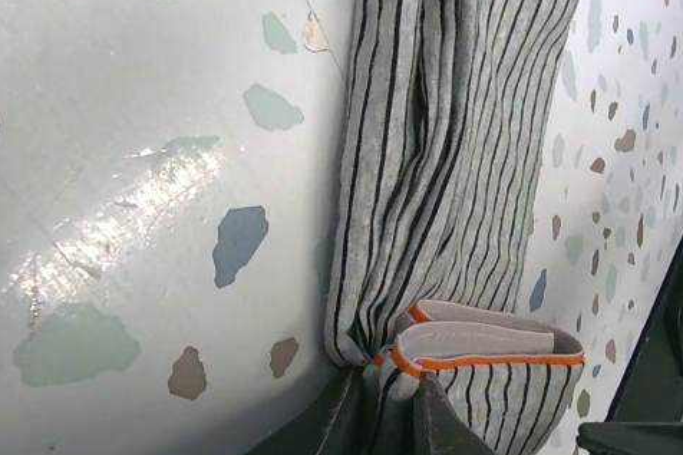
remaining stroke from the gripper tips to the grey striped underwear: 65 mm
the grey striped underwear left-right offset relative to the gripper: Right 20 mm
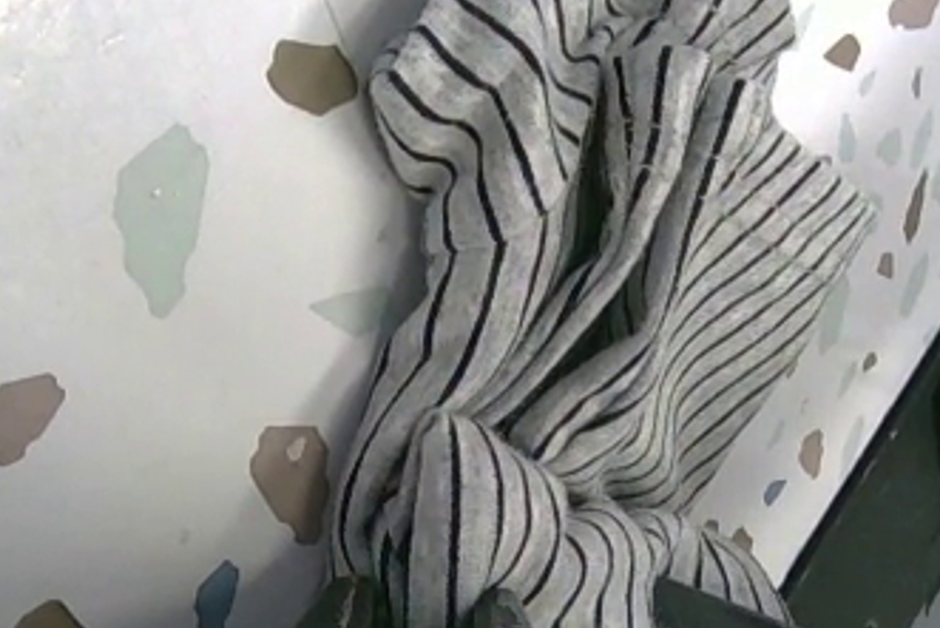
remaining stroke from the gripper tips to the grey striped underwear: 37 mm
the grey striped underwear left-right offset relative to the gripper: Right 28 mm
